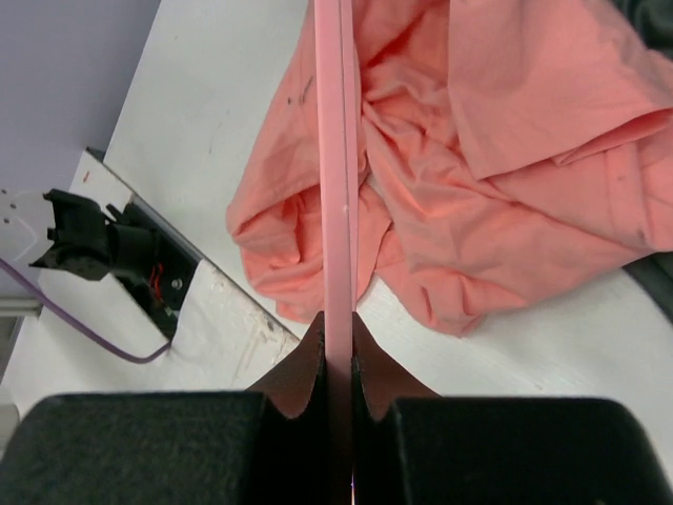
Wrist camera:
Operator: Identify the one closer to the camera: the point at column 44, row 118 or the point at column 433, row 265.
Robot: The point at column 433, row 265.
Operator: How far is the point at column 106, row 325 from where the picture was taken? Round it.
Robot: 0.63 m.
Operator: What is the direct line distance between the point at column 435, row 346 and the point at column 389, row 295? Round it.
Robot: 0.06 m.
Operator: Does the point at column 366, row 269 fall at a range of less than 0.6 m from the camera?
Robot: Yes.
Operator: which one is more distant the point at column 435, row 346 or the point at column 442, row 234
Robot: The point at column 435, row 346.
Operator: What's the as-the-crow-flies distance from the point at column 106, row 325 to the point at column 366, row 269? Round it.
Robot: 0.46 m.
